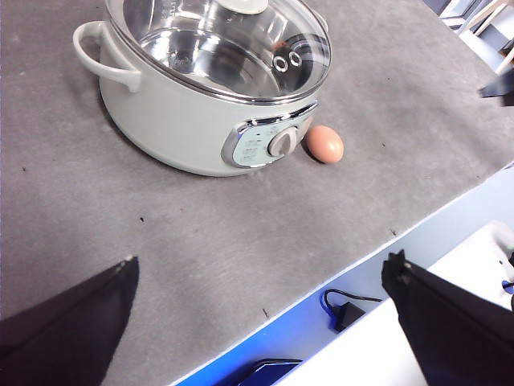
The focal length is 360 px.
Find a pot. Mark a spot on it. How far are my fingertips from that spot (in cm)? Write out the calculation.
Where the fingertips would meet: pixel (262, 267), depth ≈ 13.3 cm
Pot: pixel (214, 75), depth ≈ 48.3 cm
Ahead = object depth - fingertip depth = 48.3 - 13.3 = 35.0 cm
Right of the fingertips ≈ -6.4 cm
Down from the fingertips ≈ -18.2 cm
Distance = √(ahead² + right² + down²) = √(35.0² + (-6.4)² + (-18.2)²) = 40.0 cm
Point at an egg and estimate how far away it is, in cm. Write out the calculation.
Position in the image: (325, 145)
Opposite edges: (325, 125), (325, 162)
Span in pixels = 162 - 125 = 37 px
True span ≈ 5.3 cm
Depth = focal length · true span / span in pixels = 360 · 5.3 / 37 = 51.6 cm
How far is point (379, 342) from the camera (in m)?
0.397
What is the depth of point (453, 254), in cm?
50.9
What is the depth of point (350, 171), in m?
0.529
